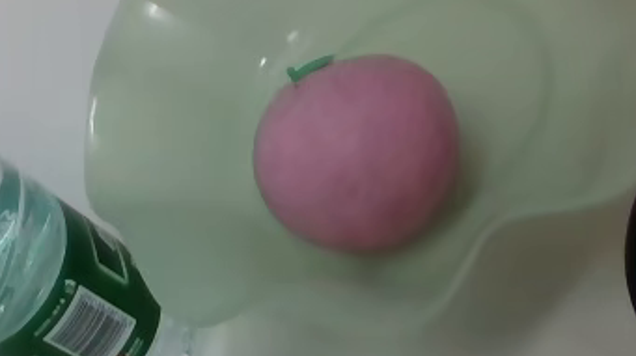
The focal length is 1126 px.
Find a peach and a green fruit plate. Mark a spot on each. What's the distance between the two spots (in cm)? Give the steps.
Peach: pixel (355, 153), depth: about 34.1 cm
Green fruit plate: pixel (580, 21), depth: about 37.3 cm
Gap in the image plane: about 9.1 cm
Depth gap = 37.3 - 34.1 = 3.2 cm
Total distance = sqrt(gap in the image plane^2 + depth gap^2) = sqrt(9.1^2 + 3.2^2) = 9.6 cm
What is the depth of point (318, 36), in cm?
43.3
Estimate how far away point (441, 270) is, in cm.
36.6
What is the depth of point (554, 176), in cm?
35.9
